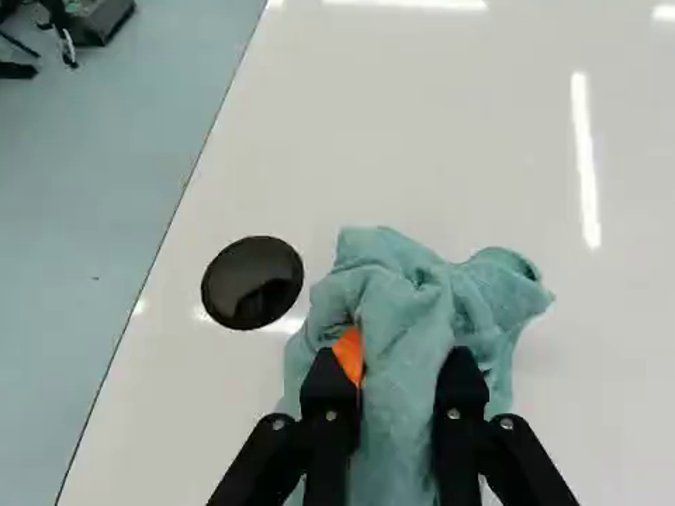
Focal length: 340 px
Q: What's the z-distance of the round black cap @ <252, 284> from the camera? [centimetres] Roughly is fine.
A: 30 centimetres
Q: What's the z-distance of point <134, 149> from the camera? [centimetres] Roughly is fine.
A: 160 centimetres
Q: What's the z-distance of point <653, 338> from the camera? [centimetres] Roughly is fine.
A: 22 centimetres
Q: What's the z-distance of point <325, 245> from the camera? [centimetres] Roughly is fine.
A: 31 centimetres
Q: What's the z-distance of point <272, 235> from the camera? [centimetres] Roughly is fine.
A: 33 centimetres
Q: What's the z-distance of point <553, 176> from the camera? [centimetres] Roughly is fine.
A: 31 centimetres
